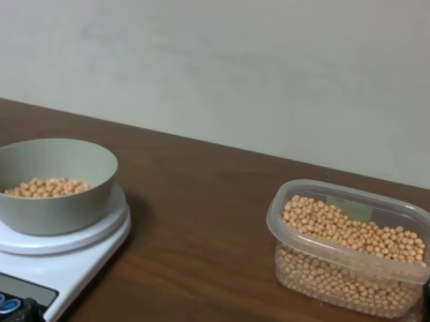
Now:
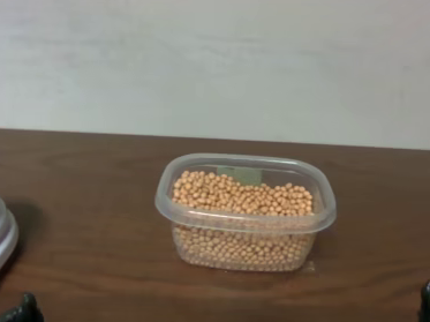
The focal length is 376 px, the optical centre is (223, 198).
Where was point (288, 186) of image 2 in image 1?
[399, 229]
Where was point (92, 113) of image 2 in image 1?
[204, 122]
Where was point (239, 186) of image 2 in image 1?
[346, 220]
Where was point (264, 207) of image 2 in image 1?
[370, 246]
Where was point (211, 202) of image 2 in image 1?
[318, 231]
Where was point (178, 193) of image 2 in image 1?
[287, 216]
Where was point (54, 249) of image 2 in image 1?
[159, 246]
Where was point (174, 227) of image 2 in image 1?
[280, 249]
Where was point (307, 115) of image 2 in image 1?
[419, 157]
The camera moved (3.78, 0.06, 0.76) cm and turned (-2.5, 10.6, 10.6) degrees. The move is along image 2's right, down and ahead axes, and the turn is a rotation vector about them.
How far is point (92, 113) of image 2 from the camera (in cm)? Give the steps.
Match in image 1: (204, 122)
Lens distortion: small
Without the rotation = (204, 122) rotated by (2.5, -10.6, -10.6) degrees = (117, 114)
Parallax in x = 117 − 92 = 25 px
Pixels from centre = 117 − 223 = -106 px
Depth = (focal length × move right − pixels from centre × move ahead) ÷ parallax = (376 × 3.78 − (-106) × 0.76) ÷ 25 = (1421.28 − (-80.56)) ÷ 25 = 1501.84 ÷ 25 = 60.1 cm
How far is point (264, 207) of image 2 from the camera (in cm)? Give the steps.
Match in image 1: (370, 246)
Lens distortion: small
Without the rotation = (370, 246) rotated by (2.5, -10.6, -10.6) degrees = (299, 207)
Parallax in x = 299 − 264 = 35 px
Pixels from centre = 299 − 223 = 76 px
Depth = (focal length × move right − pixels from centre × move ahead) ÷ parallax = (376 × 3.78 − 76 × 0.76) ÷ 35 = (1421.28 − 57.76) ÷ 35 = 1363.52 ÷ 35 = 39.0 cm
